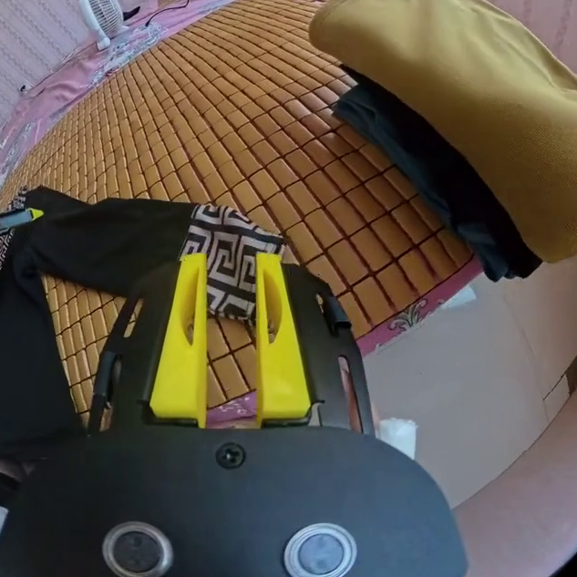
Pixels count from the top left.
> Tell me the distance from the viewpoint to the surface at (180, 38).
Depth: 36.8 cm.
> Tell me the distance from the viewpoint to the surface at (47, 58).
Depth: 59.2 cm.
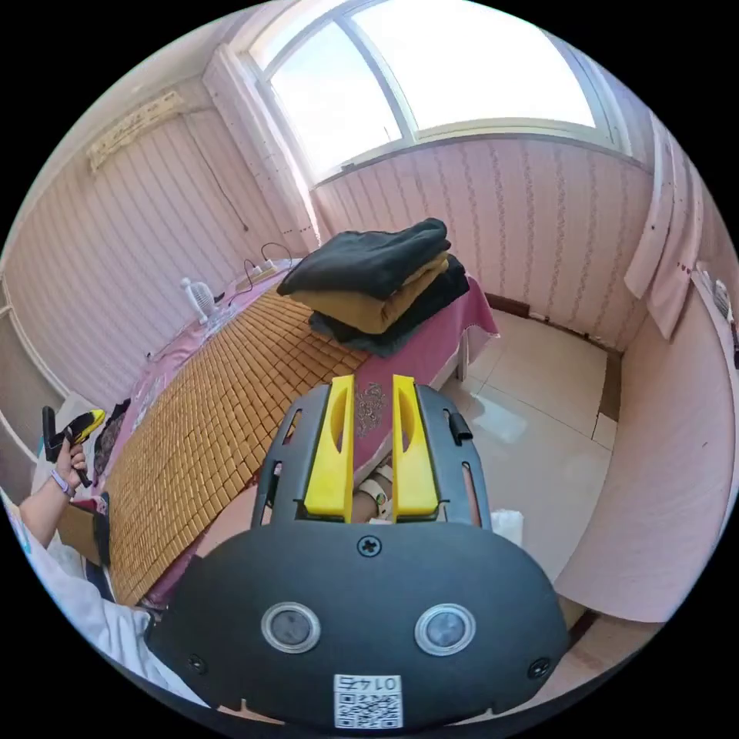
> Tell me the distance from the viewpoint to the surface at (402, 225).
Depth: 100.9 cm.
> Tell me the distance from the viewpoint to the surface at (429, 265).
Depth: 29.1 cm.
